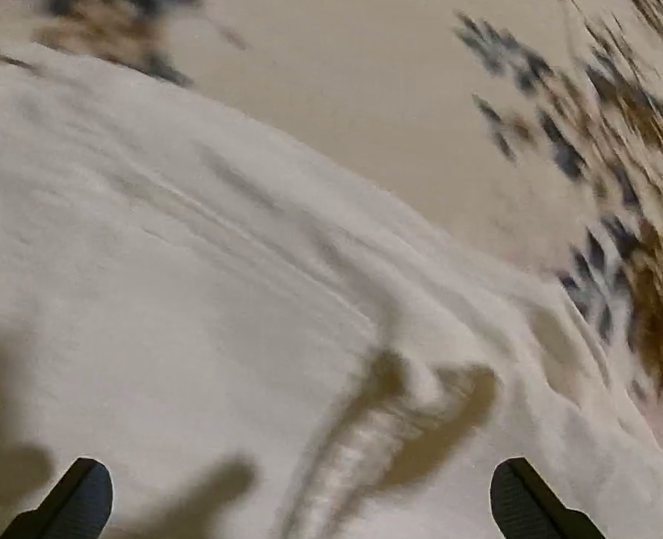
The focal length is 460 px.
Give me the range from the camera to the spot at (x=573, y=369). Tell me briefly. The spot at (x=573, y=369) is at a depth of 24.7 cm.
Where along the depth axis is the spot at (x=465, y=146), counting from the camera? Answer in a sentence. The spot at (x=465, y=146) lies at roughly 24.4 cm from the camera.
Judge whether the spot at (x=289, y=341) lies more than 10 cm away from the camera. True or false? True.
Distance of the spot at (x=104, y=253) relative to the spot at (x=552, y=259)? Answer in a sentence. The direct distance between the spot at (x=552, y=259) and the spot at (x=104, y=253) works out to 23.8 cm.
Depth to the spot at (x=104, y=253), please. Answer in a sentence. In this image, the depth of the spot at (x=104, y=253) is roughly 16.6 cm.
i need the depth for the spot at (x=486, y=440)
Answer in a sentence. The spot at (x=486, y=440) has a depth from the camera of 22.0 cm.
